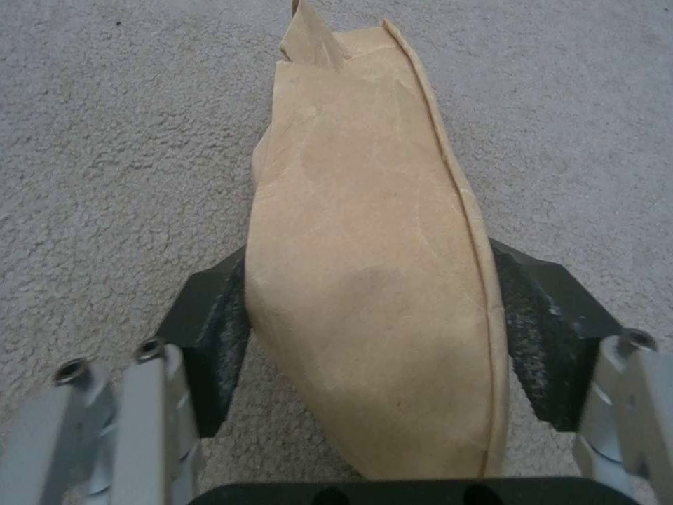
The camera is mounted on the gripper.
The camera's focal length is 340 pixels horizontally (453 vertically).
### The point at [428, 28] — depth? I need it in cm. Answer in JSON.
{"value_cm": 26.6}

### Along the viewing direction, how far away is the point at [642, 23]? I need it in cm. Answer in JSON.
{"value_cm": 31.5}

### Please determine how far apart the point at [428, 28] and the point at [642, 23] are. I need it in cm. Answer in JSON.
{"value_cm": 21.7}

